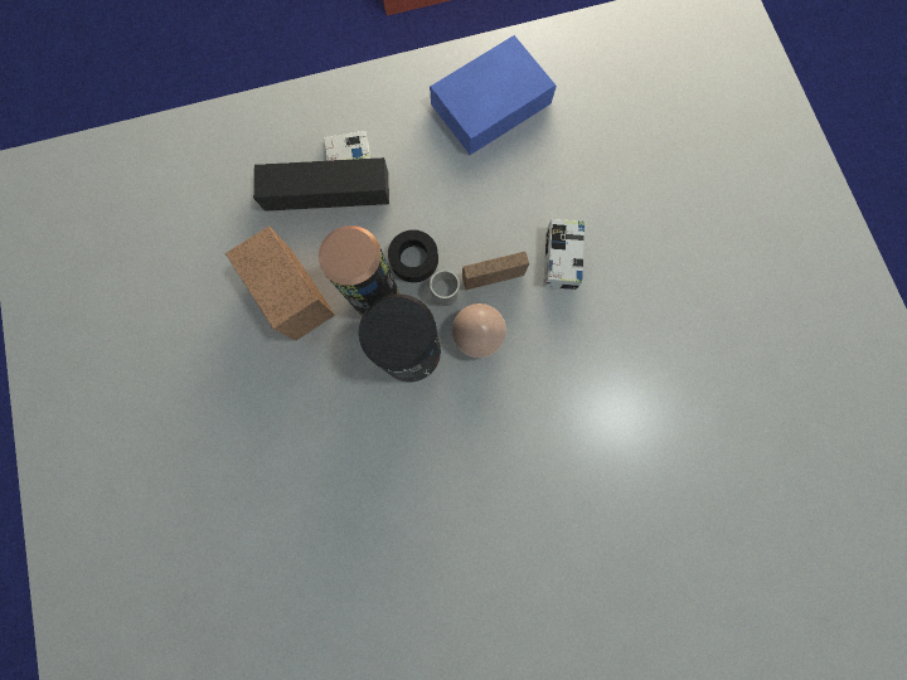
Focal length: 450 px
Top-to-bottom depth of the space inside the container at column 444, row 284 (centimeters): 2.5
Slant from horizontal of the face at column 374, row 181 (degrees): 0
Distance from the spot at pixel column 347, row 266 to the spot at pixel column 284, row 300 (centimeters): 10.4
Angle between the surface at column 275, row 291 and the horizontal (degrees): 0
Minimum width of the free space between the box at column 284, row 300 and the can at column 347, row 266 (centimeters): 2.3
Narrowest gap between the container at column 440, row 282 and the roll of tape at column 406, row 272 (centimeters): 1.0
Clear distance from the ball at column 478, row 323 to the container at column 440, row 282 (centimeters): 1.7
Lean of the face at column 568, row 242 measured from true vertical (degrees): 90
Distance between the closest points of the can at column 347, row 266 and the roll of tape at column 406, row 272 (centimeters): 0.7
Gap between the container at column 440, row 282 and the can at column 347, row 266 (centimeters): 3.6
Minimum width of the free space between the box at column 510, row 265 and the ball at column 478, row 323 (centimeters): 2.6
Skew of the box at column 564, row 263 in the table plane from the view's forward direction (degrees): 6
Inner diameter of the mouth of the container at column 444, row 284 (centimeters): 2.8
